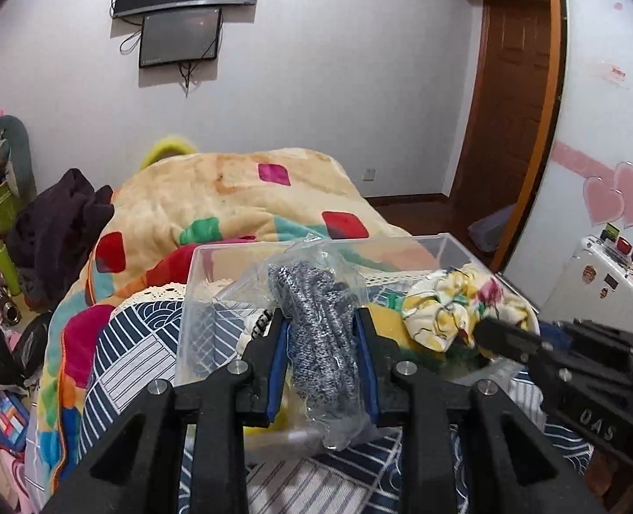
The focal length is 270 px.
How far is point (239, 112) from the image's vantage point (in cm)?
122.5

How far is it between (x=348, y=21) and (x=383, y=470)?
5.761 ft

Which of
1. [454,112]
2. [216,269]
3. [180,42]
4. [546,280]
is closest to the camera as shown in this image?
[216,269]

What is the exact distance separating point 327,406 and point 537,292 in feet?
4.588

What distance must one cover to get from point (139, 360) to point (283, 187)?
528mm

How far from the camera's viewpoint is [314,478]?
13.1cm

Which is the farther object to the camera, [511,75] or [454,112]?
[454,112]

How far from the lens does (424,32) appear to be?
1.254 meters

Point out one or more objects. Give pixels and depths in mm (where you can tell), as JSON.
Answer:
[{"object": "clear plastic bag", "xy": [318, 316]}, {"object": "dark garment", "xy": [58, 223]}, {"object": "white suitcase", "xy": [605, 276]}, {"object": "clear plastic bin", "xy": [455, 245]}, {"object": "floral cloth", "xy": [459, 307], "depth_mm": 133}, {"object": "colourful fleece blanket", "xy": [243, 197], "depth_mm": 574}]

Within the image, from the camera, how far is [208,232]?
0.495 meters

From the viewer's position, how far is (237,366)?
0.077 metres

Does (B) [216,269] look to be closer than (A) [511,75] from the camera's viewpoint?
Yes

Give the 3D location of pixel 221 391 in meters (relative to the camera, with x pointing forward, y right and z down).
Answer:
(0.067, -0.027, 0.038)

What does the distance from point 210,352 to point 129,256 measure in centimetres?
40.6

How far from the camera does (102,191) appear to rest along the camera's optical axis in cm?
57.9

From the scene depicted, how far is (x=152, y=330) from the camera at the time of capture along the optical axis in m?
0.213

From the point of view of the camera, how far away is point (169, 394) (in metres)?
0.064

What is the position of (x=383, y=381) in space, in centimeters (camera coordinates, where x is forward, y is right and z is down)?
(7.2, 1.9, 3.7)
